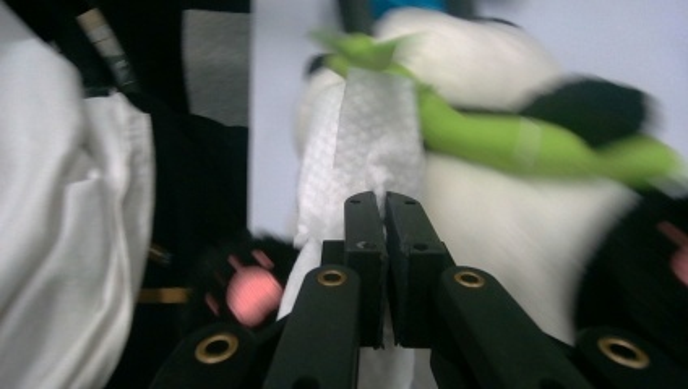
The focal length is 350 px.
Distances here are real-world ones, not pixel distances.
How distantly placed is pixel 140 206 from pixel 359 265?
0.262 meters

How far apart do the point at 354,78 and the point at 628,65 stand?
1.034 feet

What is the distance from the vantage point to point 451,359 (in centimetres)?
6.5

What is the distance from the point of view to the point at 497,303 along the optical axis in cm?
6.1

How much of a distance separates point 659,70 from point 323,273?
38.9 cm

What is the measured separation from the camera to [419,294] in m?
0.075

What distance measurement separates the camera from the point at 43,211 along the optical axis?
8.54 inches

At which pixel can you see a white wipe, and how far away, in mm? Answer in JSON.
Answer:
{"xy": [369, 153], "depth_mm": 129}

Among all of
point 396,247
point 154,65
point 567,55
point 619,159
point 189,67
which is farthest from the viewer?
point 189,67

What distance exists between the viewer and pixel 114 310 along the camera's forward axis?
23.7 centimetres

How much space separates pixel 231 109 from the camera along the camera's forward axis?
124.4 cm

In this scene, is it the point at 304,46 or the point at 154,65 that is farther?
the point at 154,65

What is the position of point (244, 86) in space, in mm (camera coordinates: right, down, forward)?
(-374, -401, 1307)

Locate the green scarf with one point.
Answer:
(502, 141)

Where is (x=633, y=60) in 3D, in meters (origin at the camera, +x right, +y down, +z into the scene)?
(0.261, -0.121, 0.316)

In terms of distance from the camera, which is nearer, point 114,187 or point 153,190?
point 114,187

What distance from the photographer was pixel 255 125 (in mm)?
265

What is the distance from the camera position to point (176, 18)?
416 millimetres

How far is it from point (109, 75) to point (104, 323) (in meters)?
1.322
